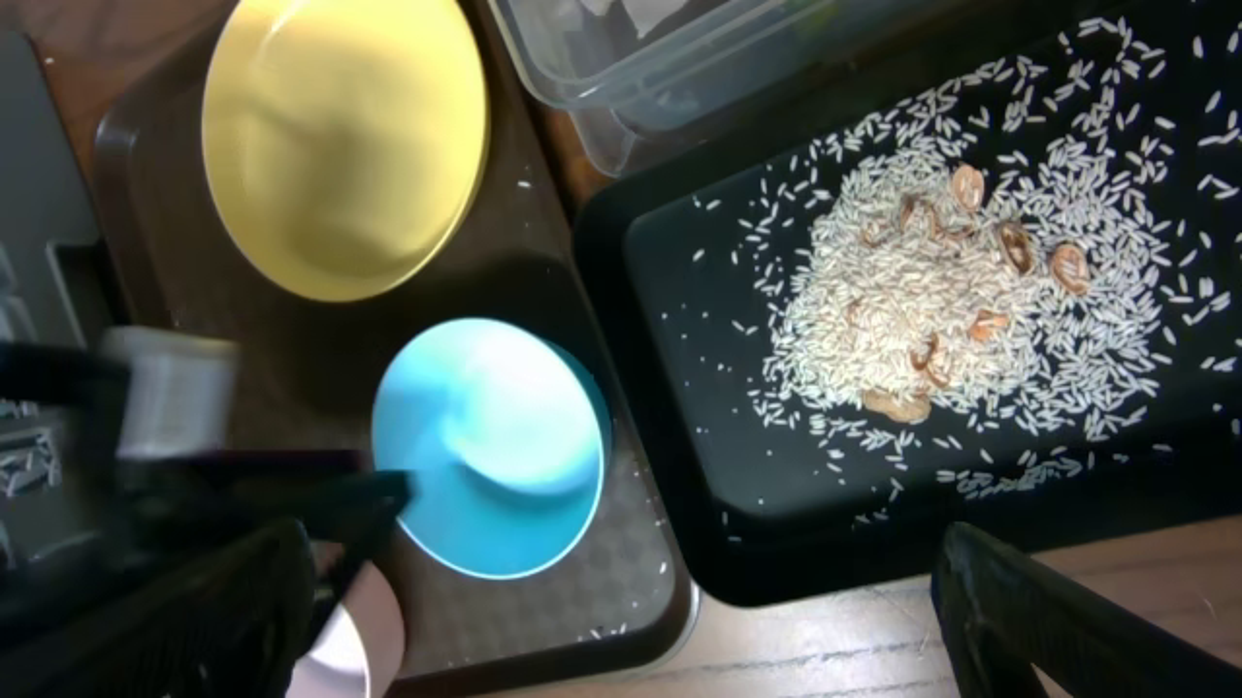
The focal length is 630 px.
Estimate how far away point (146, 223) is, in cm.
40.5
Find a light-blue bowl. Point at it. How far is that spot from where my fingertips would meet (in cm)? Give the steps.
Where the fingertips would meet: pixel (614, 577), depth ~ 9.5 cm
Light-blue bowl: pixel (490, 419), depth ~ 33.3 cm
Ahead = object depth - fingertip depth = 33.3 - 9.5 = 23.8 cm
Right of the fingertips ~ -6.6 cm
Down from the fingertips ~ 0.4 cm
Total distance = sqrt(ahead**2 + right**2 + down**2) = sqrt(23.8**2 + (-6.6)**2 + 0.4**2) = 24.7 cm
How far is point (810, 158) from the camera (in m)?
0.271
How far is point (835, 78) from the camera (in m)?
0.258
